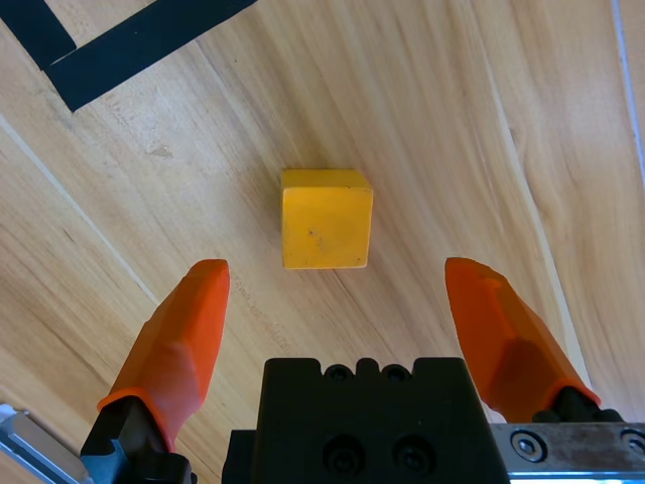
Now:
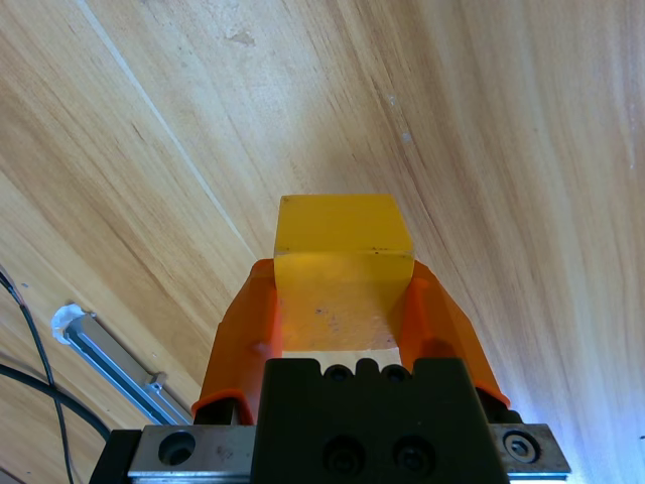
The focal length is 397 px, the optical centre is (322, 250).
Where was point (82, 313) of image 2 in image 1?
[14, 412]
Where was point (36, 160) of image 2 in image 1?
out of view
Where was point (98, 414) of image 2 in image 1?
out of view
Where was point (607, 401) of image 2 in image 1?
hidden
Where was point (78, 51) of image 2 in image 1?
[8, 171]
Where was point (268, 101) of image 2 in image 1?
[188, 201]
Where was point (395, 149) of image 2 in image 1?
hidden
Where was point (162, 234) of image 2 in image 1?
[97, 325]
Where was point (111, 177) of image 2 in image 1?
[43, 278]
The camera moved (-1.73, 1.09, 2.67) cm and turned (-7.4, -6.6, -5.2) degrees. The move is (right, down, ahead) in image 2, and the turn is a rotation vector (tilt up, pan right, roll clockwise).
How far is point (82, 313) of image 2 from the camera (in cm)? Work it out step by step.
Match in image 1: (14, 412)
Lens distortion: small
With the camera's turn undone = (14, 412) rotated by (7.4, 6.6, 5.2) degrees = (81, 322)
Disparity in y = 322 - 313 = 9 px, too small to triangulate
Estimated depth ≈ 24.4 cm
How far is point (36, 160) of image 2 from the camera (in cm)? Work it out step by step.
Match in image 1: out of view, so can't triangulate
Estimated depth ≈ 19.7 cm
